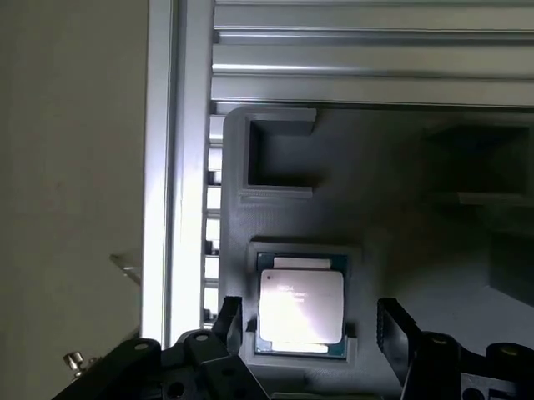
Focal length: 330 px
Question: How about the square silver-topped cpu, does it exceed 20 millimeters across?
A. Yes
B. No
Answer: A

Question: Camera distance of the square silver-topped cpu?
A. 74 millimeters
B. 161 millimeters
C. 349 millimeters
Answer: B

